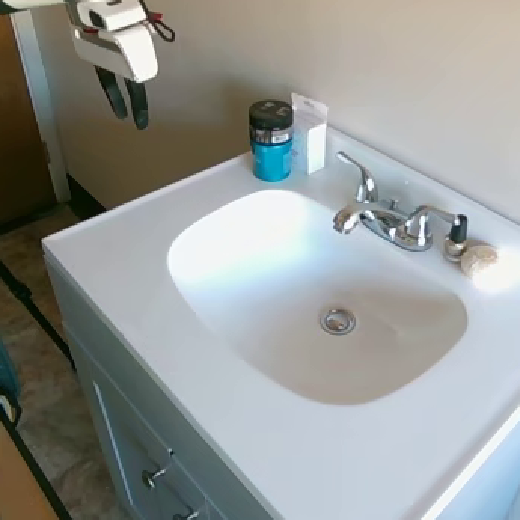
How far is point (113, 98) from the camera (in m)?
0.959
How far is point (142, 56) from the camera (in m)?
0.832
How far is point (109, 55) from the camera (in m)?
0.871
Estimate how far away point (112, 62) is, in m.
0.875
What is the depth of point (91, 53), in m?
0.922
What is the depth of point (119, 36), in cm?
81.1
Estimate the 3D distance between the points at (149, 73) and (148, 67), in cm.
0.9
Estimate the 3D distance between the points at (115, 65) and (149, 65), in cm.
6.6
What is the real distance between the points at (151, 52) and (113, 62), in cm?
7.2
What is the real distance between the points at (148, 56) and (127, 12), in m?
0.064
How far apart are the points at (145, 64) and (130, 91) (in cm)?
7.5
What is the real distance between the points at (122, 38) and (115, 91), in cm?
16.3
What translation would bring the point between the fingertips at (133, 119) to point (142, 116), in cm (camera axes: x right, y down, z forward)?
2.5, -0.1, -3.3
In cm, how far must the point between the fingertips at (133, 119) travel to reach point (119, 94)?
4.7
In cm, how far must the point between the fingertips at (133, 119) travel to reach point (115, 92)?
5.2
